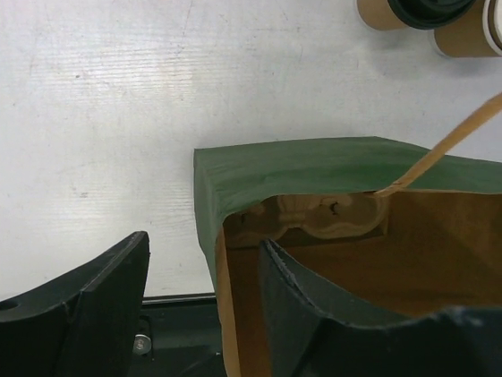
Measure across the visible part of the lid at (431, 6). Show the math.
True size ~ 6.7 cm
Edge pixels: (390, 6), (470, 6)
Size in pixels = 470 - 390 = 80 px
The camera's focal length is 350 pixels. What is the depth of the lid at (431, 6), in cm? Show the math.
Distance = focal length * true size / size in pixels = 350 * 6.7 / 80 = 29.3 cm
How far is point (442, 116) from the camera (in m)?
0.427
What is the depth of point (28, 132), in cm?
38.5
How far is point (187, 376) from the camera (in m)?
0.488
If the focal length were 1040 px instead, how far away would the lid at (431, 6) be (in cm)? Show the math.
Distance = focal length * true size / size in pixels = 1040 * 6.7 / 80 = 87.1 cm
